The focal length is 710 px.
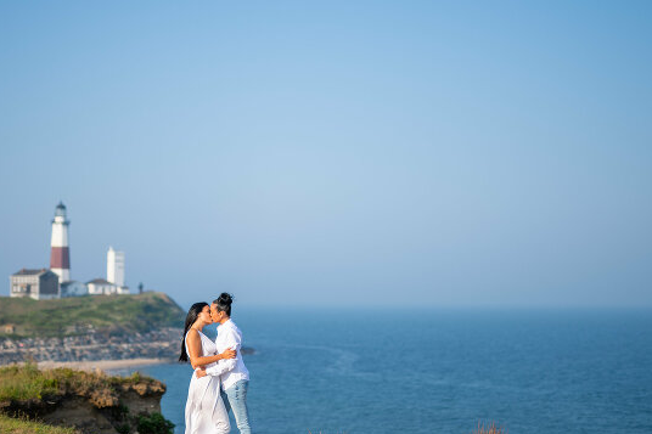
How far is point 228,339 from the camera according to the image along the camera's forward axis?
395 inches

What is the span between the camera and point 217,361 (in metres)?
10.2

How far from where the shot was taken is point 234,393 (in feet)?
33.5

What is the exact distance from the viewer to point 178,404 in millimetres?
52295

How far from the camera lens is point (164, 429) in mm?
20844

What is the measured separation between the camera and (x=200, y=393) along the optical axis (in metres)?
10.2

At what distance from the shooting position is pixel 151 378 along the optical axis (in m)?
21.8

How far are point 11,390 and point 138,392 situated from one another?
438cm

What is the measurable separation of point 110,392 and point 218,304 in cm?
1106

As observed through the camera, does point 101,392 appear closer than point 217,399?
No

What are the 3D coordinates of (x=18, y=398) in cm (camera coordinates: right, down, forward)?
(-742, 438, 1683)

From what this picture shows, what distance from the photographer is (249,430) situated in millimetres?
10393

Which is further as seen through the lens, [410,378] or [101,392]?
[410,378]

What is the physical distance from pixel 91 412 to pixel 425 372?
2423 inches

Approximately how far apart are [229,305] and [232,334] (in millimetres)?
416

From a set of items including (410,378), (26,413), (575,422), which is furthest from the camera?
(410,378)

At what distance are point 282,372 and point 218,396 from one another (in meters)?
68.3

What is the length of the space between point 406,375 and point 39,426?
206 feet

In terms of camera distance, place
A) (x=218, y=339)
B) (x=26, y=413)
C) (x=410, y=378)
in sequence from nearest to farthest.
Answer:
1. (x=218, y=339)
2. (x=26, y=413)
3. (x=410, y=378)

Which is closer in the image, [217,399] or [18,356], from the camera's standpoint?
[217,399]

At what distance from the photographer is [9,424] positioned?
1415cm

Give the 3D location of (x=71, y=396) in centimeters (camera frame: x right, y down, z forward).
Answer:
(-679, 480, 1865)

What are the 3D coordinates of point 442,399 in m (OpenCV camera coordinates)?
(9.04, 14.30, 56.56)
